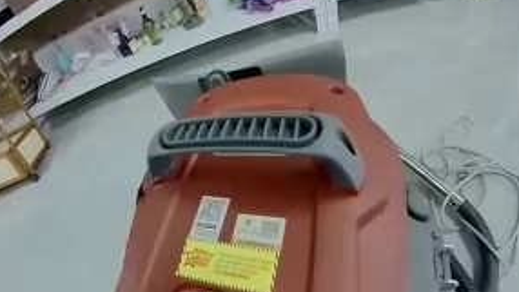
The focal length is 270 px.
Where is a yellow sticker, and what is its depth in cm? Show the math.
Pixel: (227, 265)
Edges: (179, 260), (277, 273)
Span in the image = sqrt((277 - 179)**2 + (273 - 260)**2) = 99 px
Real span ~ 5.6 cm
Distance = focal length * real span / span in the image = 270 * 5.6 / 99 = 15.3 cm
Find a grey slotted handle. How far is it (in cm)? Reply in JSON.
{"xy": [258, 142], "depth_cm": 14.7}
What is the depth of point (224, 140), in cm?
15.5
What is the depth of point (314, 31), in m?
1.122
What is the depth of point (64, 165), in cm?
106.0
